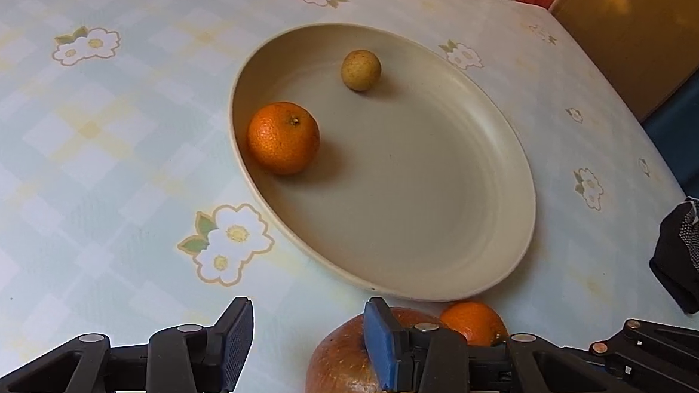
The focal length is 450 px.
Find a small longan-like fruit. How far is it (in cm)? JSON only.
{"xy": [362, 69], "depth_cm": 27.8}
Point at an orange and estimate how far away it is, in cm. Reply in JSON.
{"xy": [283, 138], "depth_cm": 21.7}
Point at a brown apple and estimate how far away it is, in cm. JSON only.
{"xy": [352, 381], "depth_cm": 14.0}
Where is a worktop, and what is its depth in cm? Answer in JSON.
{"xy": [17, 157], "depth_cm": 20.0}
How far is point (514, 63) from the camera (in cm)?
39.9
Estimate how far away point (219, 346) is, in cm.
10.5
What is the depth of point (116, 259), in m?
0.192
